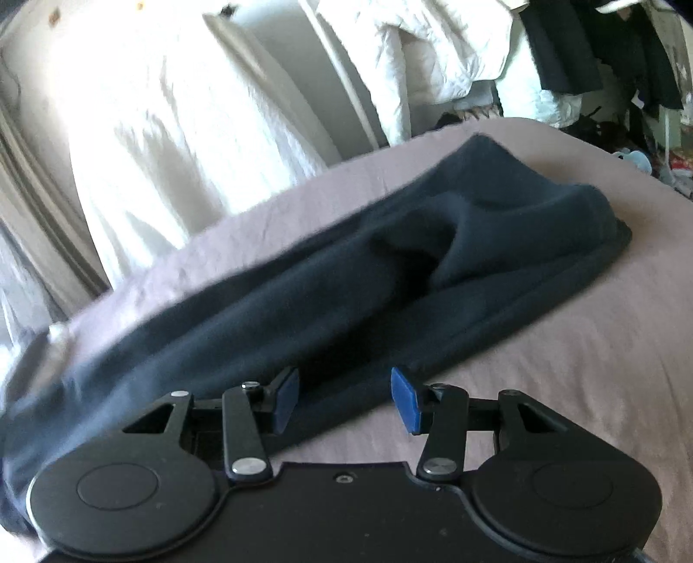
Operator: How much deeper does the white quilted cover seen at (433,52) sit in the image than the dusty mauve sheet seen at (563,368)?
Robot: ~19.0 inches.
Operator: How far away from the viewer does the long soft garment seen at (390,268) sit?
Robot: ~9.0 inches.
Operator: how far away is the surface at (156,488) from the camera in this shot
Robot: ~1.8 inches.
Operator: Estimate the camera's range to the surface at (520,339).
Robot: ~8.0 inches.
Operator: Say how far the dusty mauve sheet seen at (563,368) is from the surface at (520,339).
Robot: ~1.5 inches.
Operator: Which of the surface at (556,155) and the surface at (497,112) is the camera farther from?
Robot: The surface at (497,112).
Operator: Now find how far the long soft garment seen at (390,268) is from the surface at (156,488).
Robot: ~8.0 inches.
